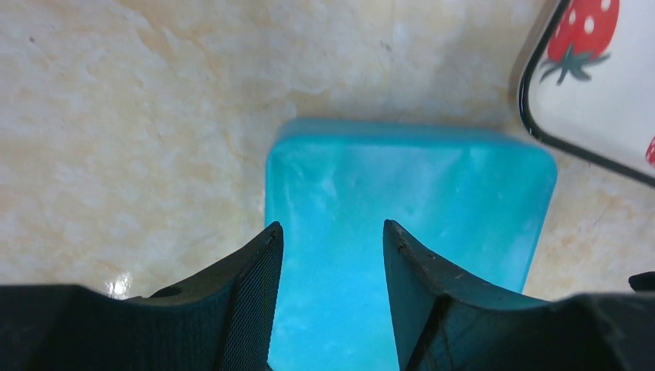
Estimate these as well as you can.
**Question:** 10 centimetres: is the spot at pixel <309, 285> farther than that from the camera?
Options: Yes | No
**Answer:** Yes

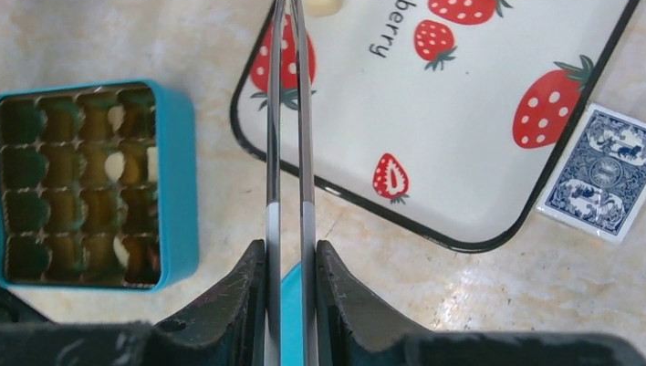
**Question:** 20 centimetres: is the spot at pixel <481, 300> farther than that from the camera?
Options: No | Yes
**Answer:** Yes

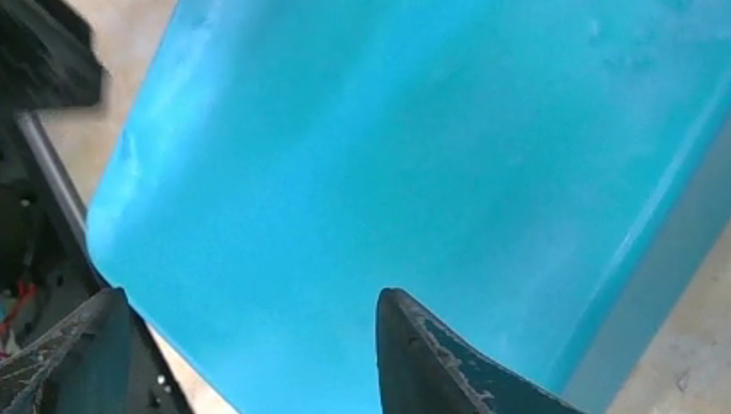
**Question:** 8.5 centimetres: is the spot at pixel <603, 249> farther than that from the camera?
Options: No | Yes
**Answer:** Yes

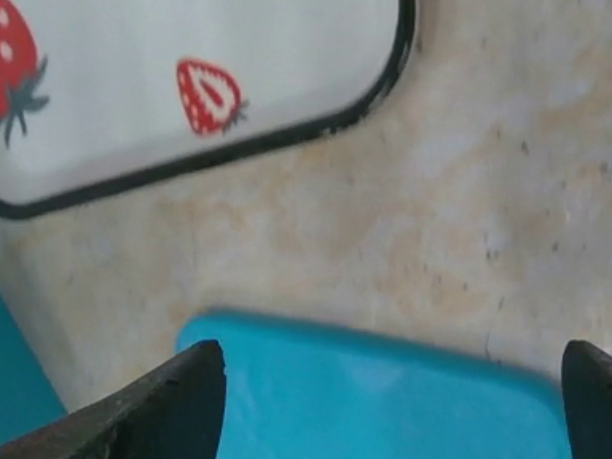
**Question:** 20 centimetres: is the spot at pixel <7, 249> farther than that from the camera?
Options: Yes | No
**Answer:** Yes

